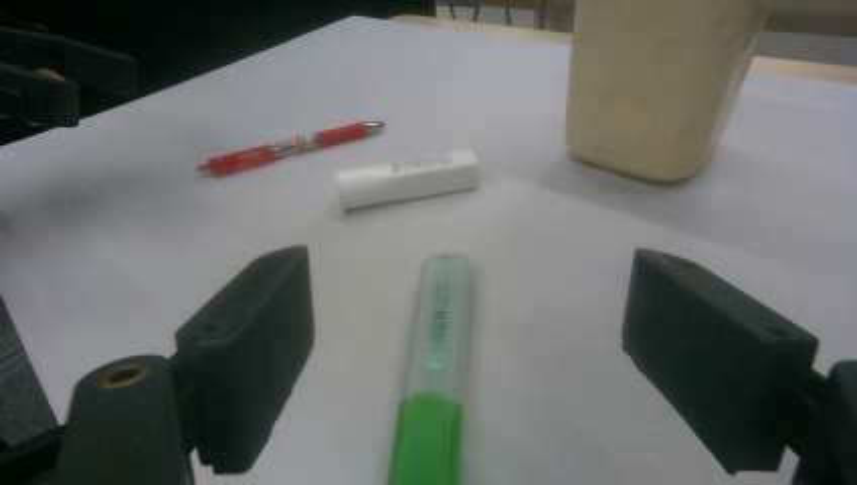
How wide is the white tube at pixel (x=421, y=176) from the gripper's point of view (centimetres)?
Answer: Roughly 2.1cm
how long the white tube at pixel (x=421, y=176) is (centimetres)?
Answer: Roughly 8.6cm
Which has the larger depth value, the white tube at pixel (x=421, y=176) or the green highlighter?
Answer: The white tube
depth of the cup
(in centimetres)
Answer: Roughly 21.8cm
